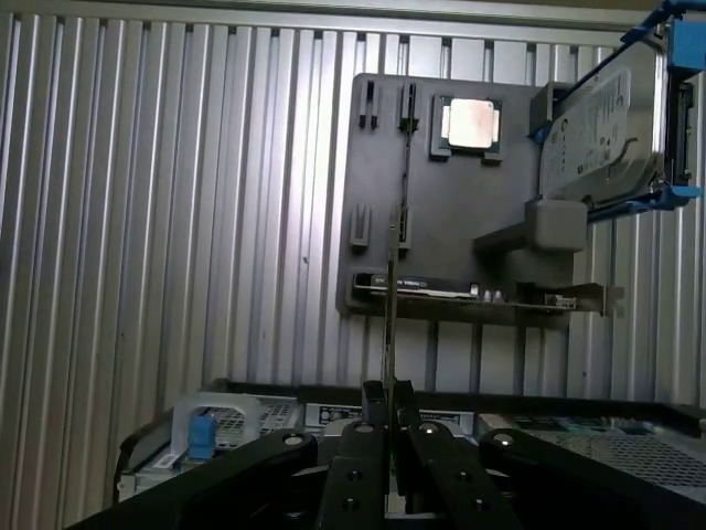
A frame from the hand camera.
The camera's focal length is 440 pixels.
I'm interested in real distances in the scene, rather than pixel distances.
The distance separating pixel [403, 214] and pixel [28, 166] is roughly 344 mm.
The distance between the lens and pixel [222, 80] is 397 mm.
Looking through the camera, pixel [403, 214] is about 364 mm away.
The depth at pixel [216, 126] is 393 mm.
